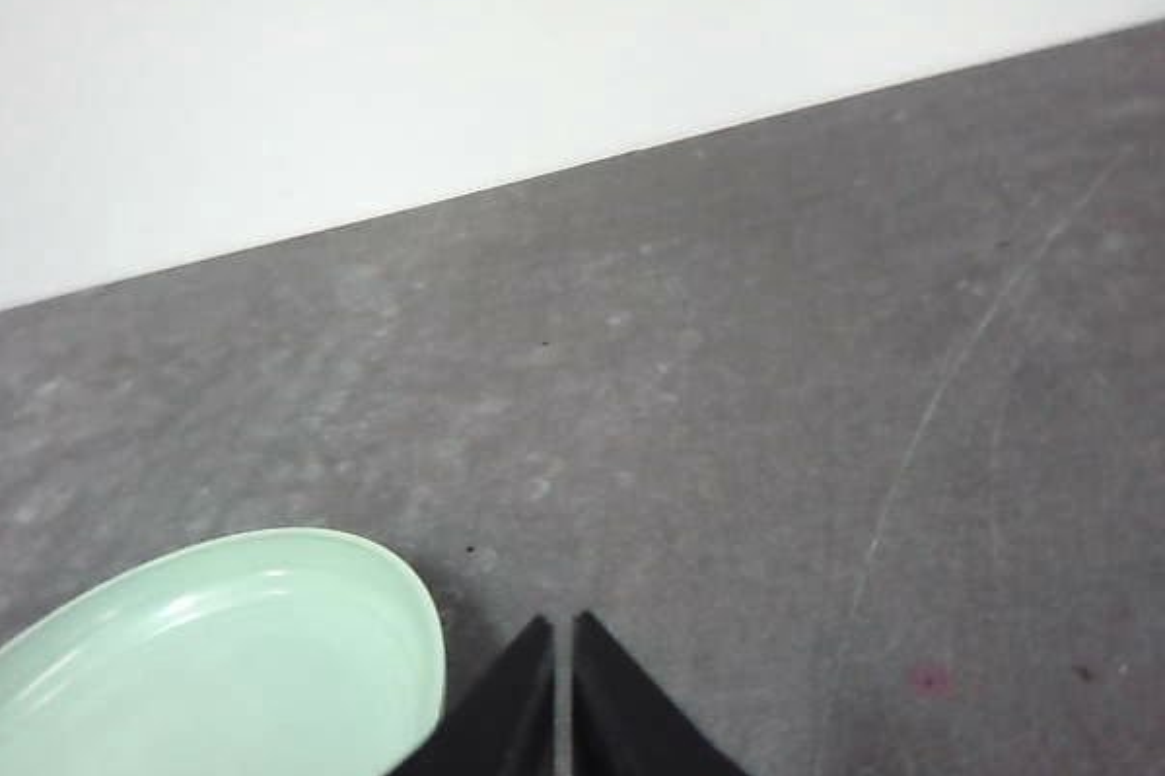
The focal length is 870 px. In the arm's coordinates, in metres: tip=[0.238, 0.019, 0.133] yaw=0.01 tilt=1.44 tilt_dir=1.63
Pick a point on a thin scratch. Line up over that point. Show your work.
Thin scratch: pixel (932, 407)
Spot straight below the gripper: below the picture
Offset right in the picture ≈ 0.112 m
Offset up in the picture ≈ 0.203 m
Picture right, in the arm's axes = (cos(yaw), sin(yaw)) = (cos(0.01), sin(0.01)) = (1.000, 0.010)
Picture up, in the arm's axes = (-sin(yaw), cos(yaw)) = (-0.010, 1.000)
Move = offset right · picture right + offset up · picture up = 0.112 · (1.000, 0.010) + 0.203 · (-0.010, 1.000) = (0.110, 0.204) m
Goal = tip + move = (0.238, 0.019) + (0.110, 0.204) = (0.348, 0.223) m
Length of the move = √(0.110² + 0.204²) = 0.232 m
Lined up to begin with (within 0.02 m)? 0.232 ≥ 0.02, so no
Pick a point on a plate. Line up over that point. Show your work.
Plate: pixel (172, 720)
Spot straight below the gripper: below the picture
Offset right in the picture ≈ -0.173 m
Offset up in the picture ≈ 0.122 m
Picture right, in the arm's axes = (cos(yaw), sin(yaw)) = (cos(0.01), sin(0.01)) = (1.000, 0.010)
Picture up, in the arm's axes = (-sin(yaw), cos(yaw)) = (-0.010, 1.000)
Move = offset right · picture right + offset up · picture up = -0.173 · (1.000, 0.010) + 0.122 · (-0.010, 1.000) = (-0.174, 0.120) m
Goal = tip + move = (0.238, 0.019) + (-0.174, 0.120) = (0.064, 0.139) m
Length of the move = √((-0.174)² + 0.120²) = 0.211 m
Lined up to begin with (within 0.02 m)? 0.211 ≥ 0.02, so no
